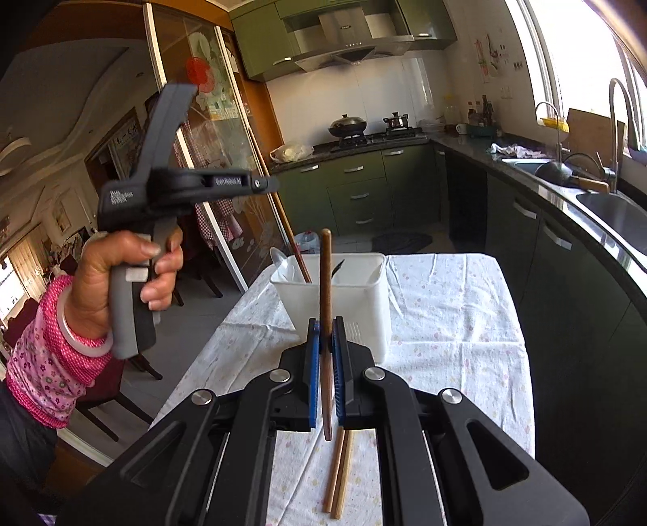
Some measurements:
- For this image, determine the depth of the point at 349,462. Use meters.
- 0.23 meters
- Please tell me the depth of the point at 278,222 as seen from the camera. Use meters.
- 2.01 meters
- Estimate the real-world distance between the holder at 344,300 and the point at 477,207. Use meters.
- 1.09 meters
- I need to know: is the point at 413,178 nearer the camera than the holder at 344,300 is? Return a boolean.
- False
